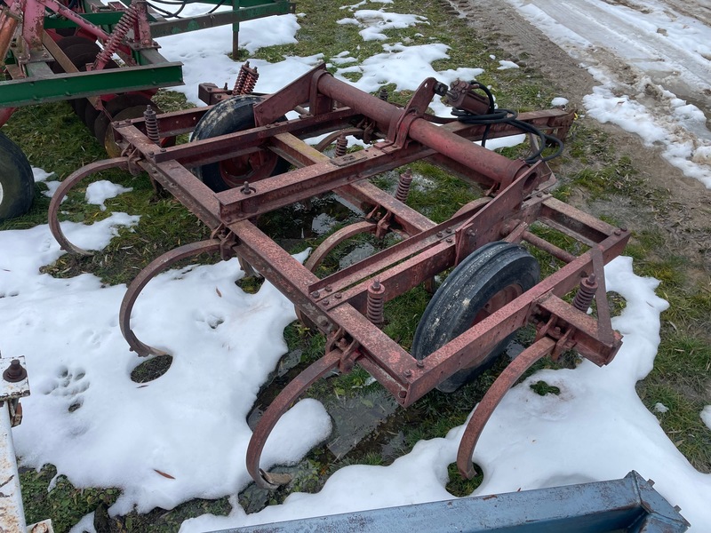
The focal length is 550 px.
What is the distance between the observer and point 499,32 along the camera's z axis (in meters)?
8.62

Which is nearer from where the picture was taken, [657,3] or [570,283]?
[570,283]

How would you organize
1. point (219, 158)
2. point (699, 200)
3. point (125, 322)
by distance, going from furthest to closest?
point (699, 200)
point (219, 158)
point (125, 322)

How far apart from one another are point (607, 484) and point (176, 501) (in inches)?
75.3

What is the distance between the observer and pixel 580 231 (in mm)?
3355

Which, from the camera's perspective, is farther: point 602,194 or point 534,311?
point 602,194

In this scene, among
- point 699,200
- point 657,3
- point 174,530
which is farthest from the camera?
point 657,3

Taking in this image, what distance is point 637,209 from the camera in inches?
197

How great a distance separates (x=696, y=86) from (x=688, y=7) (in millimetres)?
3493

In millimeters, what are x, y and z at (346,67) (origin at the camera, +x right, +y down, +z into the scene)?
(-122, -2603, 7223)

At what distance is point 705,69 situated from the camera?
7.45 m

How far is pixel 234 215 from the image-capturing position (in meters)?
3.10

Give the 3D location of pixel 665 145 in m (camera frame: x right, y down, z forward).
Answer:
(3.27, -1.28, 5.85)

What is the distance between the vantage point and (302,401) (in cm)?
318

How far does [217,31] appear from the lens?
820cm

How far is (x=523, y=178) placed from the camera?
317cm

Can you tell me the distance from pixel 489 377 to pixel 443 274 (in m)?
0.97

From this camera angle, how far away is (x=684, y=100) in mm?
6629

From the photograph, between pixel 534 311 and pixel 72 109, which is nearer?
pixel 534 311

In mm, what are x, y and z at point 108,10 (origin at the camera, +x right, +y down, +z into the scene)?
(-2599, -2702, 5832)

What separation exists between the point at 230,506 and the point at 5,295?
2.25 meters

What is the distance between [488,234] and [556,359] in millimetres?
795

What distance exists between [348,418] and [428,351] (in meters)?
0.68
